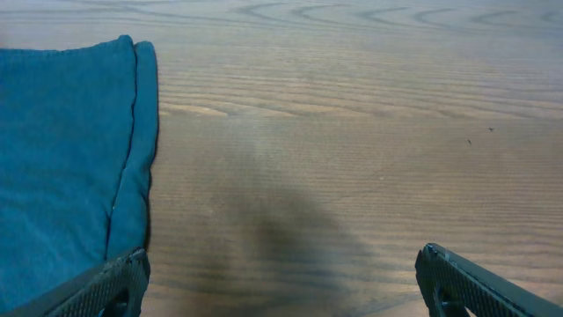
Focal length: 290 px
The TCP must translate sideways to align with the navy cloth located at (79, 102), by 21.2 centimetres to the left.
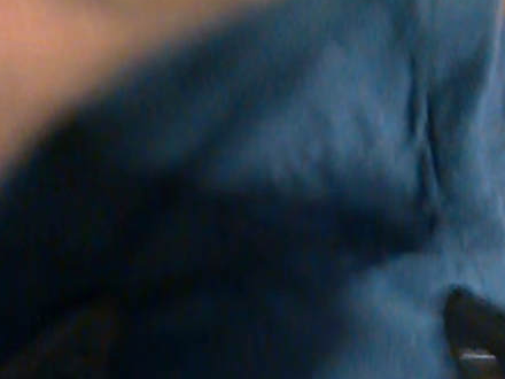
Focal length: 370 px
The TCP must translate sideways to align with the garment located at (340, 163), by 2.9 centimetres to the right.
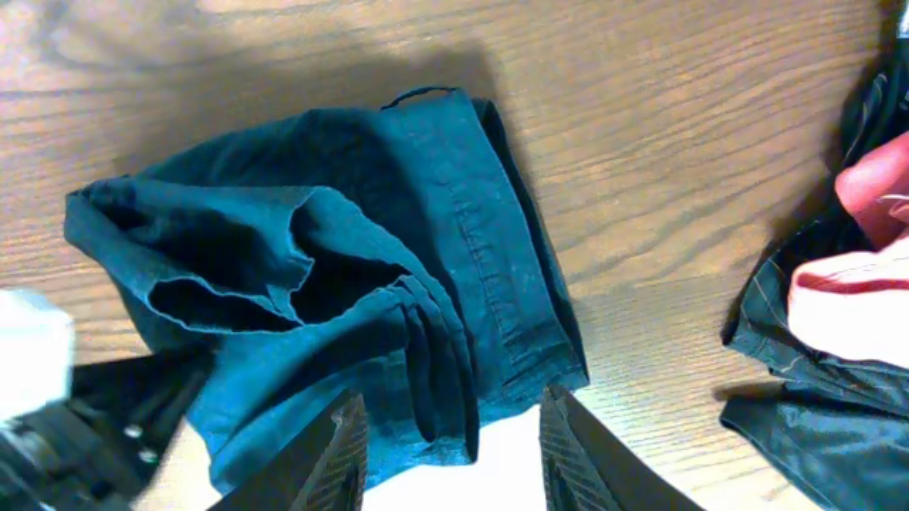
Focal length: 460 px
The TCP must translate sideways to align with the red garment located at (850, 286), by 22.8 centimetres to the right.
